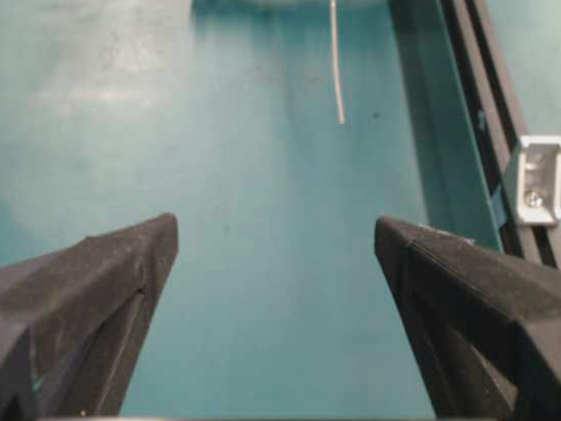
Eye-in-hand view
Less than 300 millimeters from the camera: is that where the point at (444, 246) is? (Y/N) Y
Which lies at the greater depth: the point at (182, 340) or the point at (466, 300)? the point at (182, 340)
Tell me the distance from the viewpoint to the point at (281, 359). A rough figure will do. 280 millimeters
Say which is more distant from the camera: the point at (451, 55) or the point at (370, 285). the point at (451, 55)
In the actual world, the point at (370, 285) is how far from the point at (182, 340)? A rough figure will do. 90 millimeters
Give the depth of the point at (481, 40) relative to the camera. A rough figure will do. 368 millimeters
